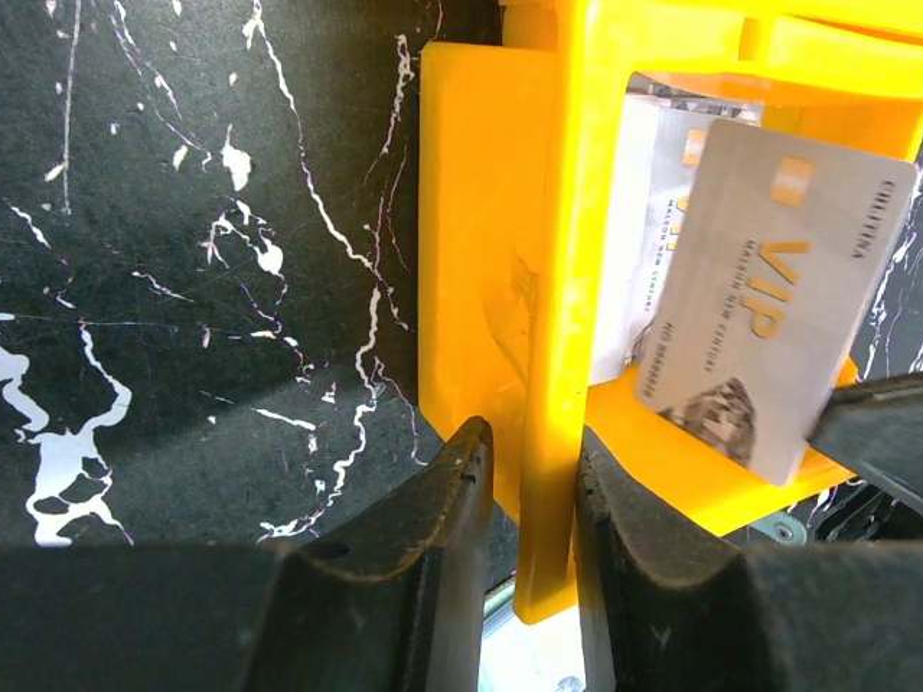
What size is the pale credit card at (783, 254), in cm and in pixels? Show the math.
Real span ≈ 9.0 cm
Endpoints: (724, 455), (817, 141)
Span in pixels = √((817 - 724)² + (455 - 141)²) = 327 px
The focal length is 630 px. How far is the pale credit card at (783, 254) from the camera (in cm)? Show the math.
Depth = focal length × real span / span in pixels = 630 × 9.0 / 327 = 17.3 cm
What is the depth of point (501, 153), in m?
0.115
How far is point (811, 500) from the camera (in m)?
0.432
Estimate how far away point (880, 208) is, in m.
0.145
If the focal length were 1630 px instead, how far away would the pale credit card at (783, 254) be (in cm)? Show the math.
Depth = focal length × real span / span in pixels = 1630 × 9.0 / 327 = 44.9 cm
